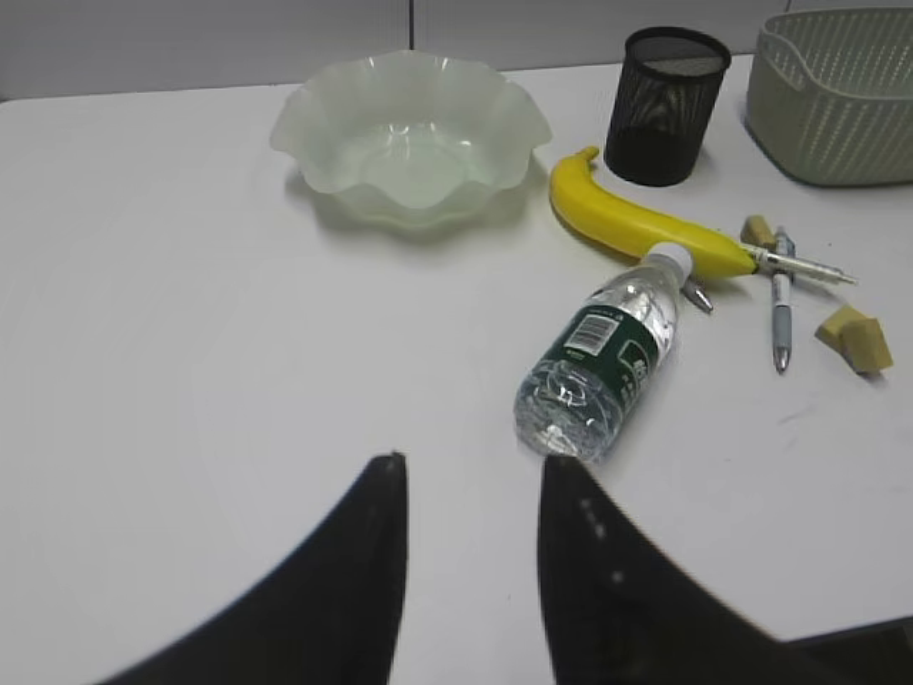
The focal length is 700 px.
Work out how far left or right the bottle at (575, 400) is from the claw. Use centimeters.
5.7 centimeters right.

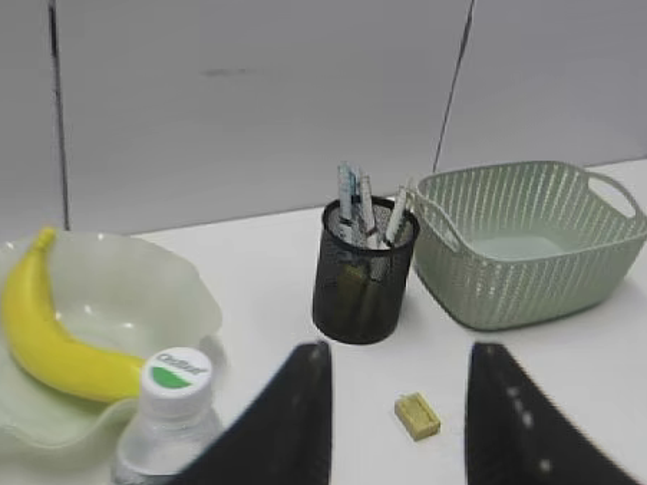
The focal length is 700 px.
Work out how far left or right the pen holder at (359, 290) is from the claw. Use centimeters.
2.5 centimeters left.

